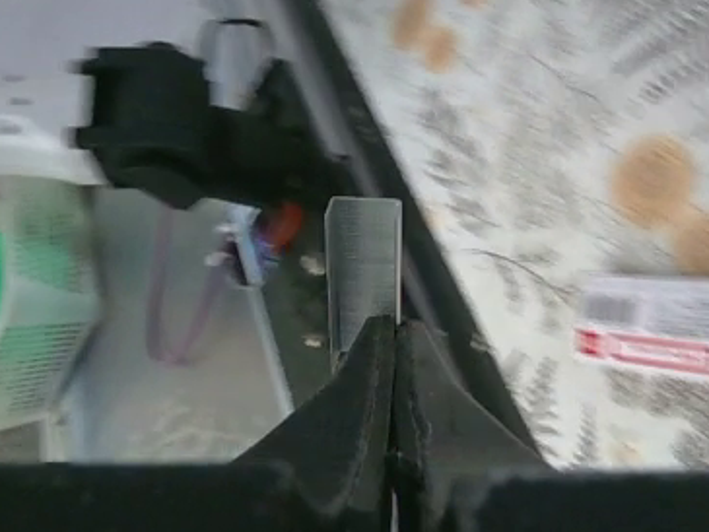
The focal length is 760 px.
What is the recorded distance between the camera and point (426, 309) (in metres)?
0.427

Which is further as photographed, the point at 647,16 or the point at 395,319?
the point at 647,16

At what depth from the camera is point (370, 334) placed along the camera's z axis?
12.9cm

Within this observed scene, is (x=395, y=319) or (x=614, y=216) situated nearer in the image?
(x=395, y=319)

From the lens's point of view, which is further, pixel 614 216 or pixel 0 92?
pixel 0 92

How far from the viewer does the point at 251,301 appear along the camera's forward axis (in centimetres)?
57.1

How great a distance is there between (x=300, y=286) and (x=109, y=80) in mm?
176

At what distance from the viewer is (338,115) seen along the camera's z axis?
1.723 feet

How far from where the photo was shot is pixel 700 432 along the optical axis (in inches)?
11.29

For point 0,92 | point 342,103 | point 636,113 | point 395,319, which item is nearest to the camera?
point 395,319

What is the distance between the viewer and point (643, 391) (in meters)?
0.308

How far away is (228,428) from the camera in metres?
0.569

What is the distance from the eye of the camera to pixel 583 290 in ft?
1.038

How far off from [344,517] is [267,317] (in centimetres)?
50.8

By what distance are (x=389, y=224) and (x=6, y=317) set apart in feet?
2.236

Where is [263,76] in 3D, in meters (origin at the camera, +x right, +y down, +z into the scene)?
(-0.072, -0.152, 0.609)

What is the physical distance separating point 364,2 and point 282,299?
0.214 metres

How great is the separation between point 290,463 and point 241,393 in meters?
0.495

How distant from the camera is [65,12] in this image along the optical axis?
0.745 metres

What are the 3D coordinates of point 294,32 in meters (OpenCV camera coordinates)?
(-0.046, -0.182, 0.588)

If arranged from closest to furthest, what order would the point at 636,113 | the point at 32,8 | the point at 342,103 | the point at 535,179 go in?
the point at 636,113, the point at 535,179, the point at 342,103, the point at 32,8

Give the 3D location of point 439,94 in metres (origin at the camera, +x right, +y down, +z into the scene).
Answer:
(0.050, -0.101, 0.440)

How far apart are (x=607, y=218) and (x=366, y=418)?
271 mm
